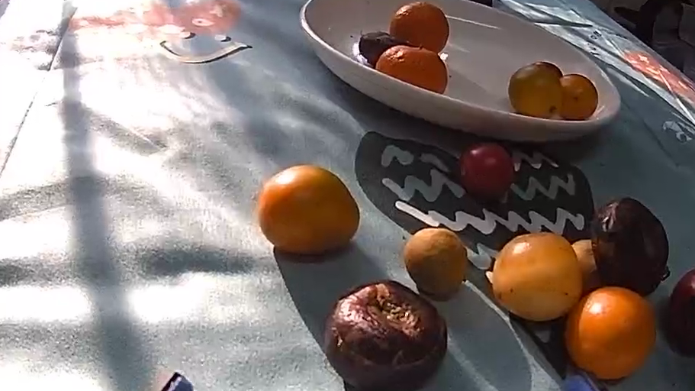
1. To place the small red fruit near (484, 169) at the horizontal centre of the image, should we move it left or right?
left
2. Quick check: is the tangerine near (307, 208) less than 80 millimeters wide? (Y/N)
Y
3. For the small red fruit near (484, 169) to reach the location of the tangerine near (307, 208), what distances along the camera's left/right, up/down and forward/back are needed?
left 84 millimeters, down 24 millimeters and back 57 millimeters
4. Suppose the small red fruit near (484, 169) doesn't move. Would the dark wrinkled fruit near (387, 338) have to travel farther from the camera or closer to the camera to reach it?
farther
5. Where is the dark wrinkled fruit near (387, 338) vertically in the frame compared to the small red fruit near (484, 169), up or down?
down
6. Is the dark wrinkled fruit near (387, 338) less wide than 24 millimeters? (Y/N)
N
